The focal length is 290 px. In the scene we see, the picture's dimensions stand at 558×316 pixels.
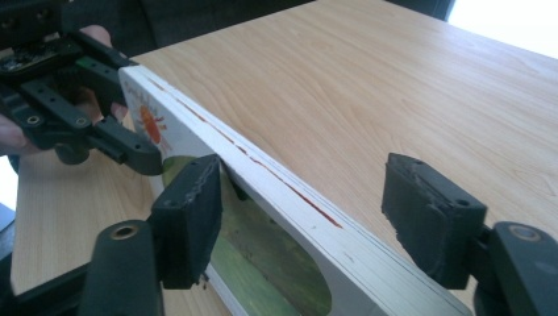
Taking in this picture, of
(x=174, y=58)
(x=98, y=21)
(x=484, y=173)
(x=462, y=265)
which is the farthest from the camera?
(x=98, y=21)

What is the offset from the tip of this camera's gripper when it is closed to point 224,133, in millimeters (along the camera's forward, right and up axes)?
(12, -32, 19)

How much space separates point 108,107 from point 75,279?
184 mm

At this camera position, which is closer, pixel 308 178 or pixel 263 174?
pixel 263 174

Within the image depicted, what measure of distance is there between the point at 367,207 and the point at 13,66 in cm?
25.5

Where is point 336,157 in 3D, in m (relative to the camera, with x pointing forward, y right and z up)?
(0.267, 0.055, 0.001)

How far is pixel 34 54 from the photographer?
0.178 meters

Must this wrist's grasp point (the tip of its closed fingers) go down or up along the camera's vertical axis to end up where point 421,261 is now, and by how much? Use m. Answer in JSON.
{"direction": "down", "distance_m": 0.021}

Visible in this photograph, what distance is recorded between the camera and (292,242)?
84 millimetres

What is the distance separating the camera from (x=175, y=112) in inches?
5.52

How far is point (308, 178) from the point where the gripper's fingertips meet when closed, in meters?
0.142

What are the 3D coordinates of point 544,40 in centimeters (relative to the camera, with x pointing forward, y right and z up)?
(132.9, 124.4, 55.3)

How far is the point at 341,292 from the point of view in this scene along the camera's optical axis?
7.3 cm

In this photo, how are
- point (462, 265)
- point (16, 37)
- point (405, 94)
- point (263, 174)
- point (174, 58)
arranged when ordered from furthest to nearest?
point (174, 58) > point (405, 94) > point (16, 37) > point (263, 174) > point (462, 265)

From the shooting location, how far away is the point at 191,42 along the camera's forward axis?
46.5 cm

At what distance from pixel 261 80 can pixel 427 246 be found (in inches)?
12.72

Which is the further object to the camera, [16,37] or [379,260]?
[16,37]

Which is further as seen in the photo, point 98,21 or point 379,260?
point 98,21

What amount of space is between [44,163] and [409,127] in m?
0.376

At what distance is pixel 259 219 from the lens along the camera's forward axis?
0.308 feet

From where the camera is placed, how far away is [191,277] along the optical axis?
0.236 ft

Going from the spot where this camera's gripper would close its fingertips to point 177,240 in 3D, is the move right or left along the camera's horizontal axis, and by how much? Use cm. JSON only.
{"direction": "left", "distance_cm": 3.4}

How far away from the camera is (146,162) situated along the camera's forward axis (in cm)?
16.5

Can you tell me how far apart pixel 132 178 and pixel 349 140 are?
0.694 ft

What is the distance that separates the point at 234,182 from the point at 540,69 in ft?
1.393

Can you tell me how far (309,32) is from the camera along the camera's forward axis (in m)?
0.459

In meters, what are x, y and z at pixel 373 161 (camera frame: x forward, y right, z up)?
(0.261, 0.087, -0.003)
